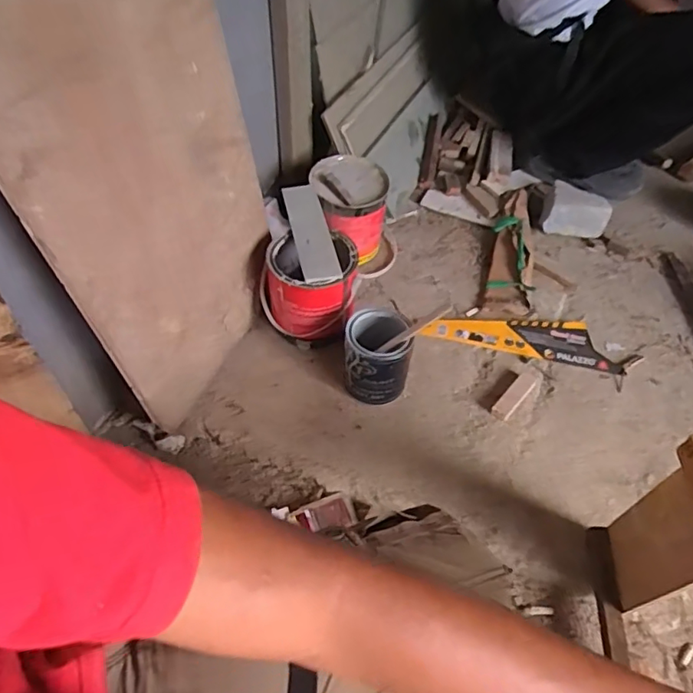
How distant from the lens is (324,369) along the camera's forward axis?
95.5 centimetres

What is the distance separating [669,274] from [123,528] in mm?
1196

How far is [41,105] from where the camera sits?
528mm

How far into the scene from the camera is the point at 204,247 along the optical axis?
2.717ft

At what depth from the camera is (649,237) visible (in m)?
1.21

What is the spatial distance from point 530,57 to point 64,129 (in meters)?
1.00

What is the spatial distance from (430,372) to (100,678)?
68.3 cm

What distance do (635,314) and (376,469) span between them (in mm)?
615

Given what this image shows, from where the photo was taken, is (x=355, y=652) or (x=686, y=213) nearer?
(x=355, y=652)

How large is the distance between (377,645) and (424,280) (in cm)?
86.2

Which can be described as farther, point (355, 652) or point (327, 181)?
point (327, 181)

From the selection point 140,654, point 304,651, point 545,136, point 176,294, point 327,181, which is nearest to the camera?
point 304,651

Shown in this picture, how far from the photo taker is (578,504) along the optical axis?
81.3cm

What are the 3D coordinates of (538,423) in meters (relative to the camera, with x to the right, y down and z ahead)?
(0.317, 0.127, 0.902)

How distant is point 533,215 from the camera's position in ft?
4.00

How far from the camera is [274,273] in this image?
2.877 ft

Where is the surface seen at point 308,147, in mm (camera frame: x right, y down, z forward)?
(-78, -410, 1126)

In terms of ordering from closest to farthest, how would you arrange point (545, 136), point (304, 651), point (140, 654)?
point (304, 651) → point (140, 654) → point (545, 136)

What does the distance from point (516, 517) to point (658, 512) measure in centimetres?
22.3

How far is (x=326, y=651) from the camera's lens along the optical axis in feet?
0.98

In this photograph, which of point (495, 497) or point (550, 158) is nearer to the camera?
point (495, 497)

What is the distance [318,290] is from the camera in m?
0.88

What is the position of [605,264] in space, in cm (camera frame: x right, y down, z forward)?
(54.7, -17.4, 115.4)
